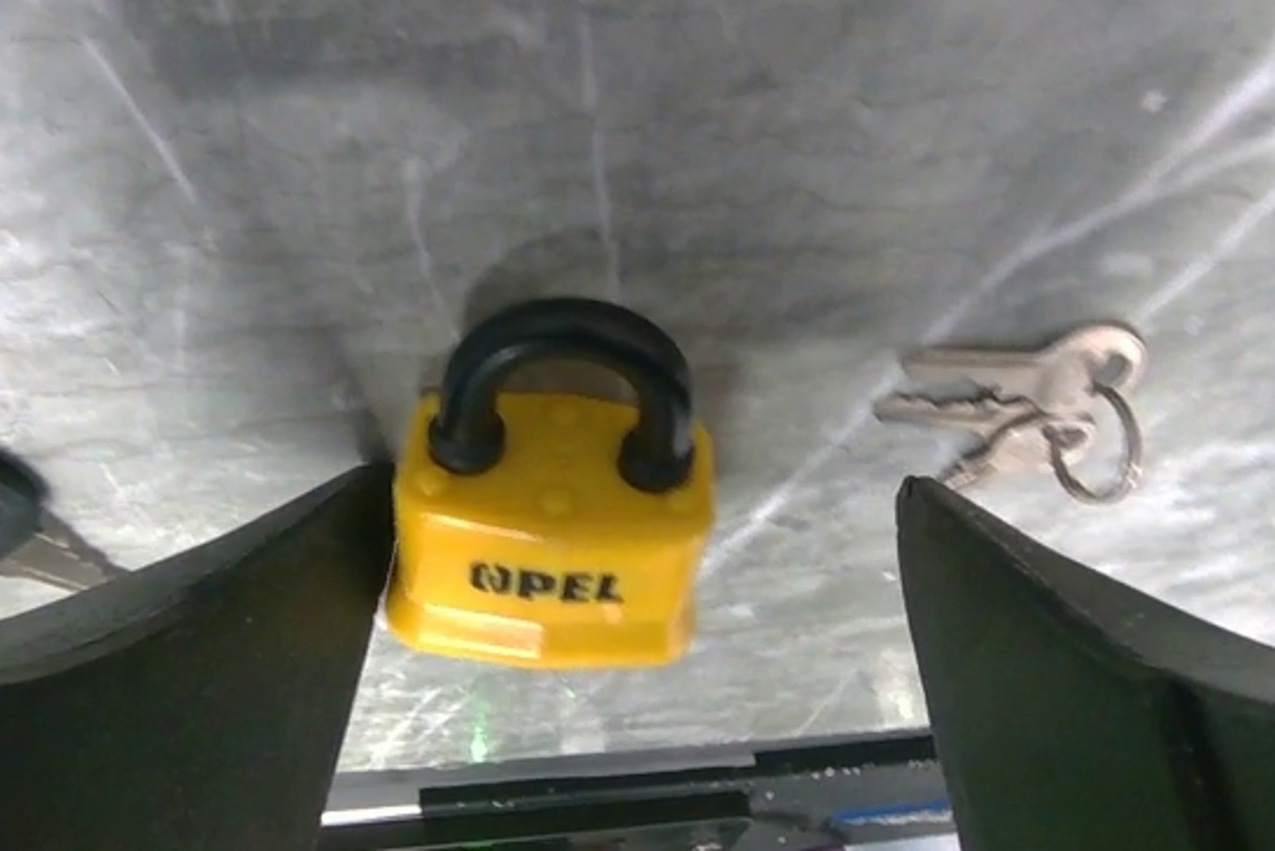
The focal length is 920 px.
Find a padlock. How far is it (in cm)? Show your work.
Position in the image: (553, 514)
Endpoints: (400, 470), (712, 495)
Apparent span = √((712 - 400)² + (495 - 470)²) = 313 px
True span ≈ 4.4 cm
Distance from the camera = focal length × true span / apparent span = 920 × 4.4 / 313 = 12.9 cm
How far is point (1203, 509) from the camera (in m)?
0.198
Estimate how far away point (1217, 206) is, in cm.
12.3
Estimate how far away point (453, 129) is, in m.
0.100
